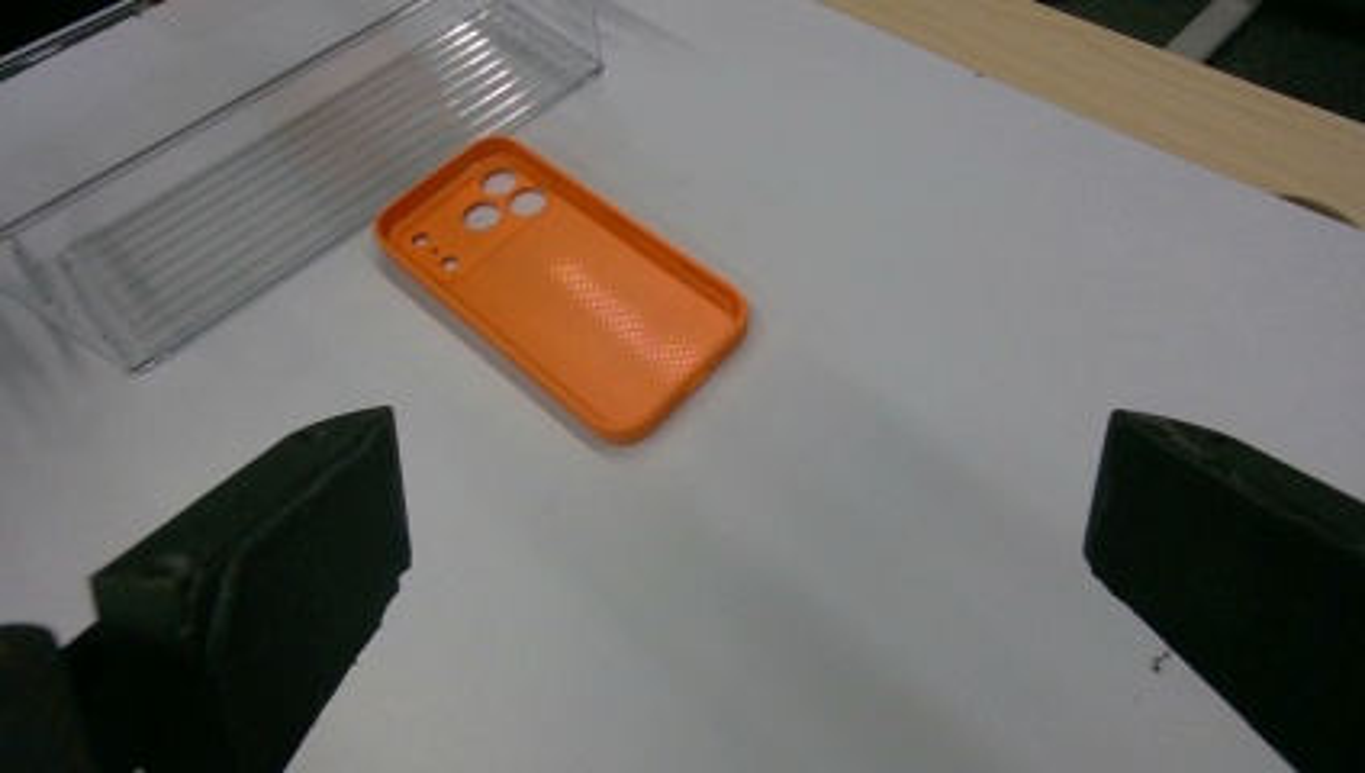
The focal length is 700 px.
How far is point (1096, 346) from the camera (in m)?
0.25
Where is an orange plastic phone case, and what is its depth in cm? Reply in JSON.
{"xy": [610, 314], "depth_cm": 26.9}
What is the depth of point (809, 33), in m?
0.35
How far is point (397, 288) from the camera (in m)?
0.29
